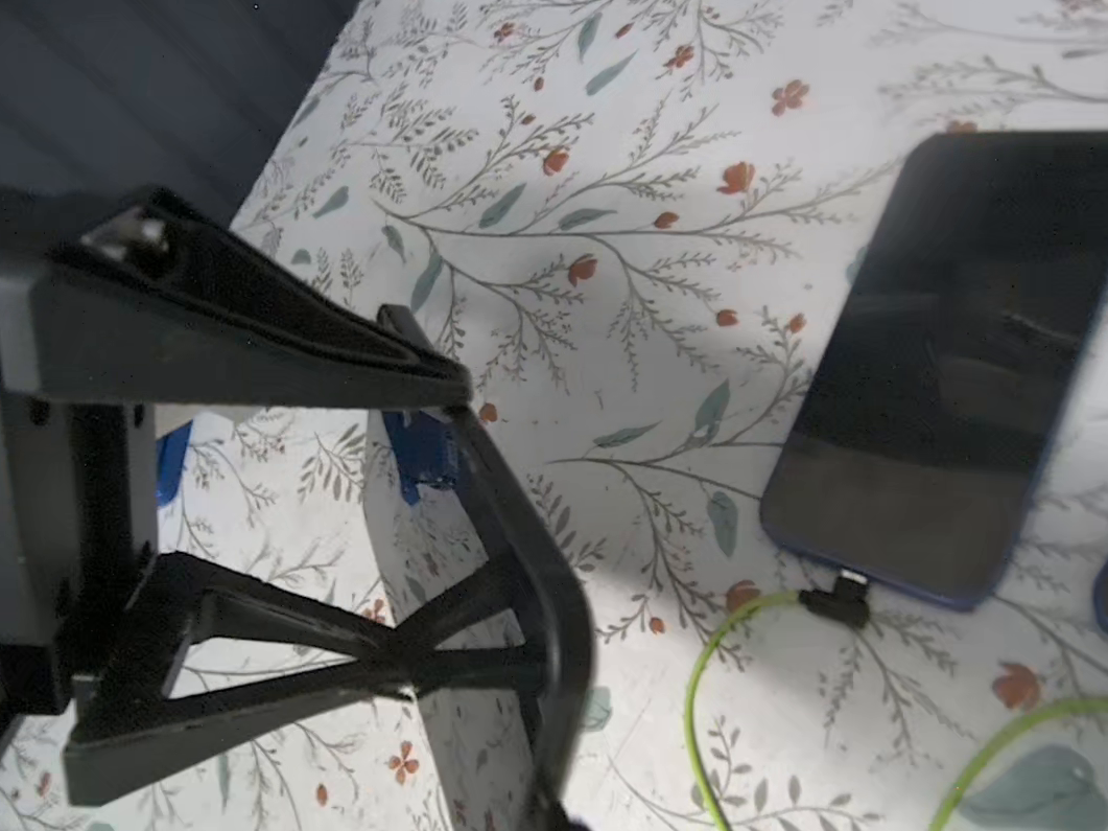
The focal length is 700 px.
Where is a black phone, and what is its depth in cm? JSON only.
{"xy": [915, 451], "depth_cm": 21.4}
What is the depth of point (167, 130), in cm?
51.3
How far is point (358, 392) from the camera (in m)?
0.133
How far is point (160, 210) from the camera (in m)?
0.134
